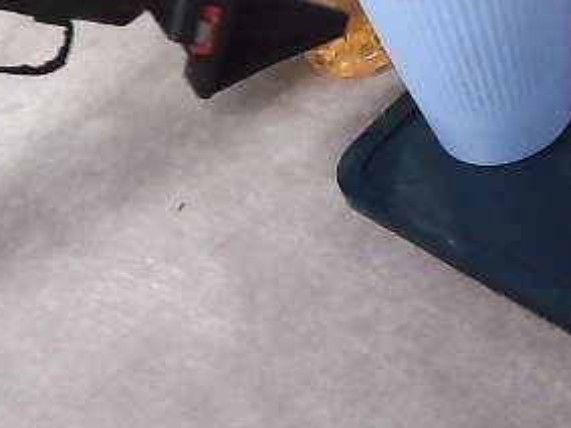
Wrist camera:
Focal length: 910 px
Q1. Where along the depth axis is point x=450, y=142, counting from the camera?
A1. Roughly 395 millimetres.

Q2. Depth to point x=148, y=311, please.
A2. Roughly 426 millimetres.

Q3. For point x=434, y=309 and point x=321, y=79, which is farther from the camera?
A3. Point x=321, y=79.

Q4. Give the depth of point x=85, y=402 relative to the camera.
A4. Roughly 402 millimetres.

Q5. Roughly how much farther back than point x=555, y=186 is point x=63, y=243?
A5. Roughly 107 millimetres.

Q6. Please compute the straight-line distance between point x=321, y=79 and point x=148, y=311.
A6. Roughly 155 millimetres.

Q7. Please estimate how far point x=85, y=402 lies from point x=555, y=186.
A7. Roughly 220 millimetres.

